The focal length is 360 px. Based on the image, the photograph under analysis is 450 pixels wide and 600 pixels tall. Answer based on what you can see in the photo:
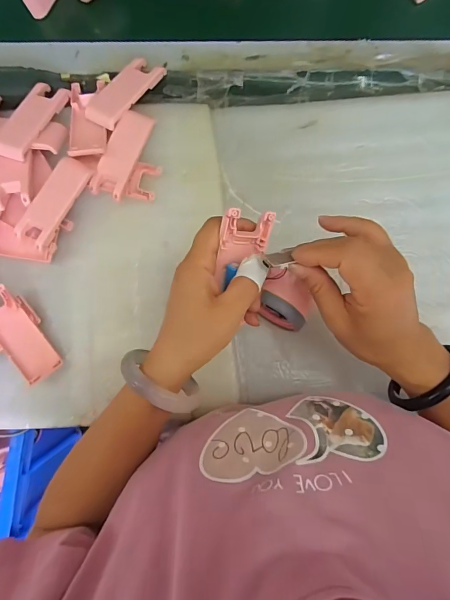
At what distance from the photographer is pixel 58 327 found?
393 millimetres

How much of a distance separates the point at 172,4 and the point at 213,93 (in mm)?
178

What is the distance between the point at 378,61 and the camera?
0.419 metres

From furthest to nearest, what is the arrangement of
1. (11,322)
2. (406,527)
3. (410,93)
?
1. (410,93)
2. (11,322)
3. (406,527)

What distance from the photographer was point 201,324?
10.42 inches

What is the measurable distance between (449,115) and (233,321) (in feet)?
1.191

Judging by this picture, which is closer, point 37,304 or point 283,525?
point 283,525

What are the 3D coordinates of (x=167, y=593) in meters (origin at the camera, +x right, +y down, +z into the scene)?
(-0.030, 0.153, 0.194)

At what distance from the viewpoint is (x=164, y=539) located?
0.729 feet

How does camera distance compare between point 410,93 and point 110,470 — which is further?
point 410,93

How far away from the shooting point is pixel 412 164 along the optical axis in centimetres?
40.8

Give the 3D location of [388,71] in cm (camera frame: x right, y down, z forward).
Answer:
(19.0, -26.6, 42.1)

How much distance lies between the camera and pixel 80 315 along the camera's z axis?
39.3 centimetres

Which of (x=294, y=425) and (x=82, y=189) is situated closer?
(x=294, y=425)

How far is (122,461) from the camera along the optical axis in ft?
0.991

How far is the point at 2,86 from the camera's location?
0.419 m

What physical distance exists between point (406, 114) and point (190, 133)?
9.62 inches

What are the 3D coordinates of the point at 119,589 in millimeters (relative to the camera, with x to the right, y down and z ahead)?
(-57, 157, 202)

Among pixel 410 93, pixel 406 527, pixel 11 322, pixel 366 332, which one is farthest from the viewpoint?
pixel 410 93

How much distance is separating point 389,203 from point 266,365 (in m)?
0.230

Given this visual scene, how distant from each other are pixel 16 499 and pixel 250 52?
60.3cm

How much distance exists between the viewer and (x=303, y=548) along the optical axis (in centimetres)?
20.5

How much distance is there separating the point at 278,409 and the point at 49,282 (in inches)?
10.89
